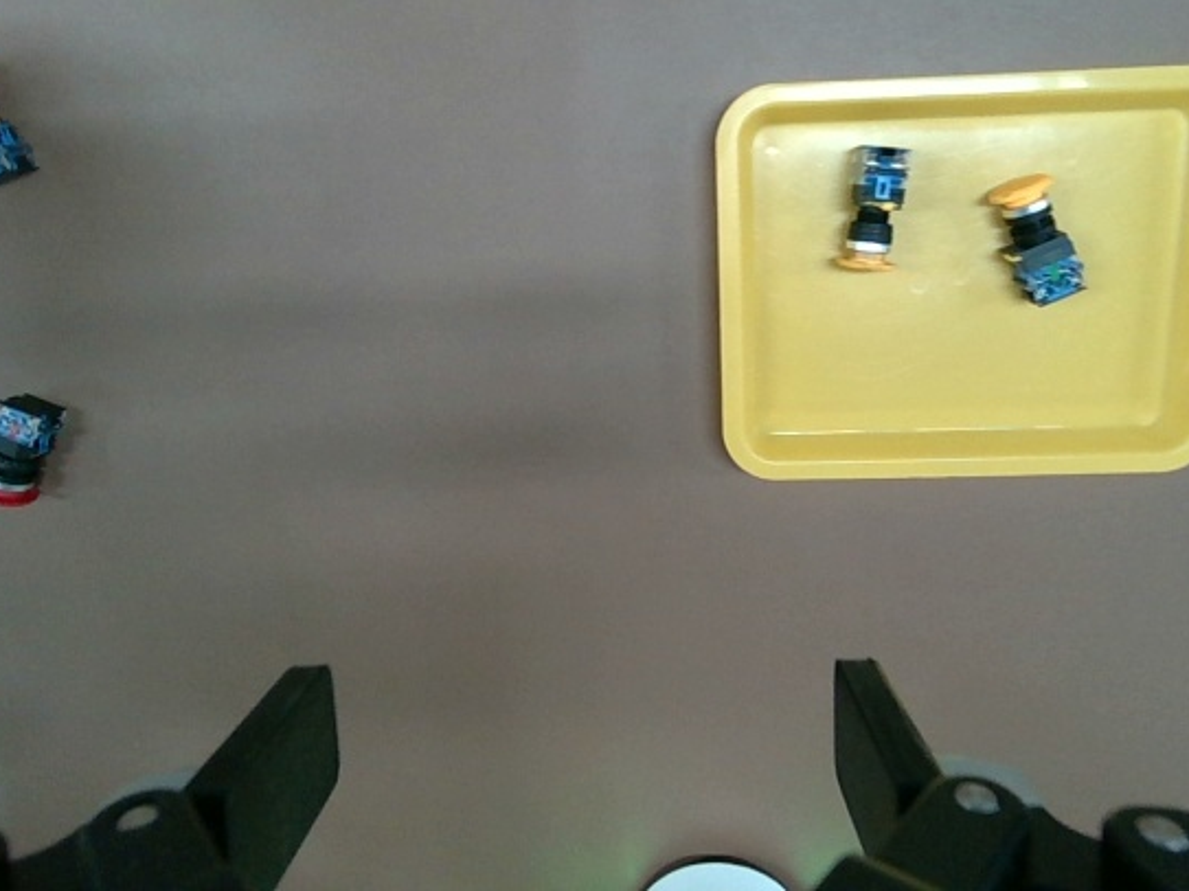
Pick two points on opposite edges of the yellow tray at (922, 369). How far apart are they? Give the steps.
Physical size ≈ 26.2 cm
Edge pixels: (983, 75), (993, 472)
Size in pixels = √((993 - 983)² + (472 - 75)²) = 397 px
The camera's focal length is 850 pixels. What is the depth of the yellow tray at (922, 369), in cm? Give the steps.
Distance from the camera = focal length × physical size / size in pixels = 850 × 26.2 / 397 = 56.1 cm
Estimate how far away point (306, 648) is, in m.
0.673
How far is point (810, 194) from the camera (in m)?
0.571
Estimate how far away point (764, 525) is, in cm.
62.6
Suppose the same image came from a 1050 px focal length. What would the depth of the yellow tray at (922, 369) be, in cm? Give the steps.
Distance from the camera = focal length × physical size / size in pixels = 1050 × 26.2 / 397 = 69.3 cm
